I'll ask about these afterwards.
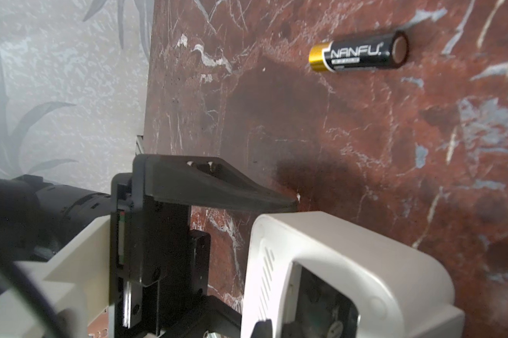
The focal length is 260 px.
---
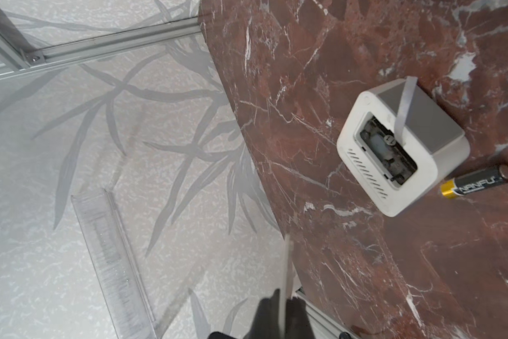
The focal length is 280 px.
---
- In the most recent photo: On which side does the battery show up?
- right
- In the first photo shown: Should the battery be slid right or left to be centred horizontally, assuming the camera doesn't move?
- left
